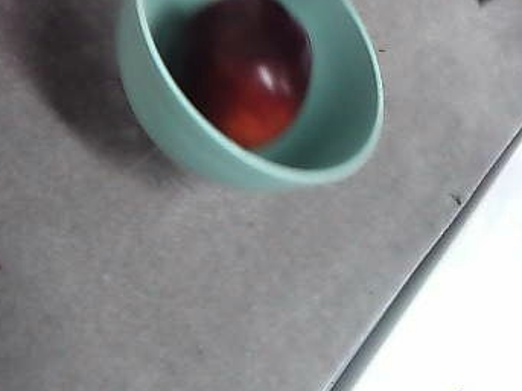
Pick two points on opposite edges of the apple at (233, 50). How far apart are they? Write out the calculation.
Physical span: about 5.9 cm
Opposite edges: (197, 14), (296, 113)
Span in pixels = sqrt((296 - 197)^2 + (113 - 14)^2) = 140 px
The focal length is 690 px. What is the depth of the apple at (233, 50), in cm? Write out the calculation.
Depth = focal length * physical span / span in pixels = 690 * 5.9 / 140 = 29.1 cm
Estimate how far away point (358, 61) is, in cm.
32.1
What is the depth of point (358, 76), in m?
0.321
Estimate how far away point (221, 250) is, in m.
0.340
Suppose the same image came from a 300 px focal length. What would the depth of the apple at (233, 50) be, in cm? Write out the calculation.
Depth = focal length * physical span / span in pixels = 300 * 5.9 / 140 = 12.6 cm
